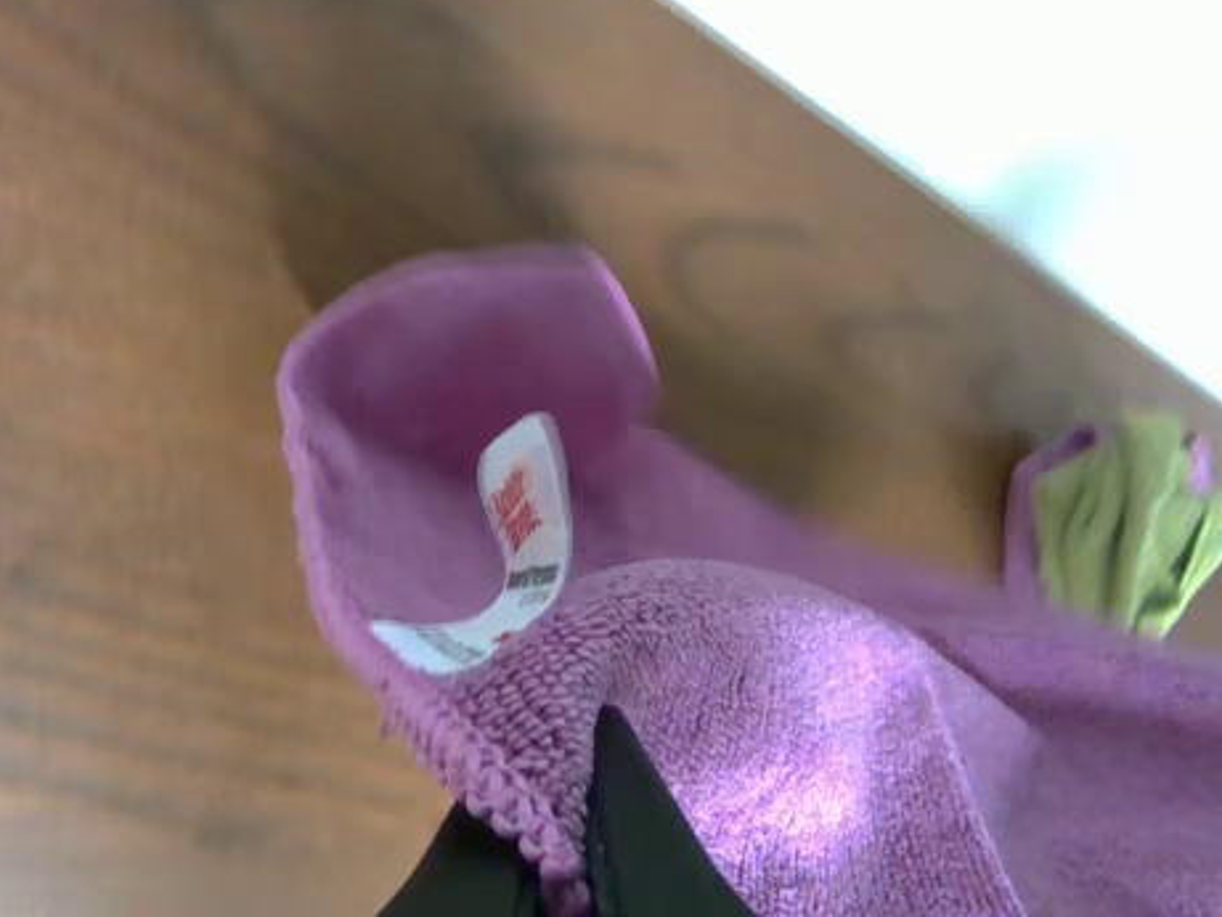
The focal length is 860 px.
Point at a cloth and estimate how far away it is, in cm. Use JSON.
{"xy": [1130, 528], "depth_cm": 47.5}
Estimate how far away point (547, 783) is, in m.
0.072
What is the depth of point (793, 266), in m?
0.409
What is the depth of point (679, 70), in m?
0.369
